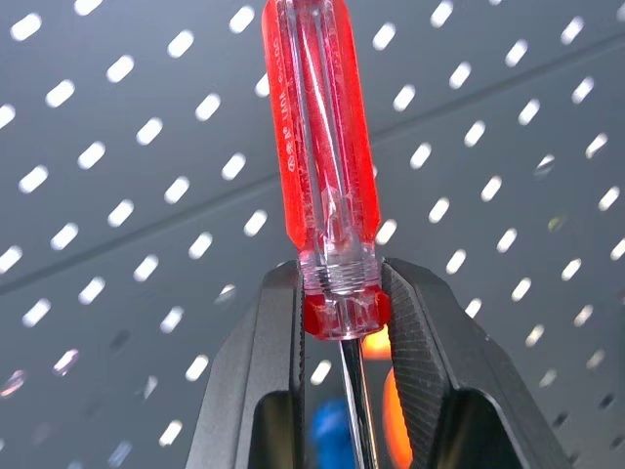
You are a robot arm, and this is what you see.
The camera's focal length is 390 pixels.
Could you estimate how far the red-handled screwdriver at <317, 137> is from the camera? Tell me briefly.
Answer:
Estimated at 3.7 inches.
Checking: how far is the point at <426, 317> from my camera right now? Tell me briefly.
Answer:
Roughly 2.8 inches.
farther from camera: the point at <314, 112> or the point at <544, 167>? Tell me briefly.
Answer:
The point at <544, 167>.
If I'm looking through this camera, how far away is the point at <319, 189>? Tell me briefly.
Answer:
Estimated at 3.7 inches.
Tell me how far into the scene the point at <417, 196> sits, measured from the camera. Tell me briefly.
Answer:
The point at <417, 196> sits about 6.2 inches away.
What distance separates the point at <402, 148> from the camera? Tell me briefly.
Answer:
Maybe 6.1 inches.
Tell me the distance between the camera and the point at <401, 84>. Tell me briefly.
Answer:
Depth: 6.0 inches.
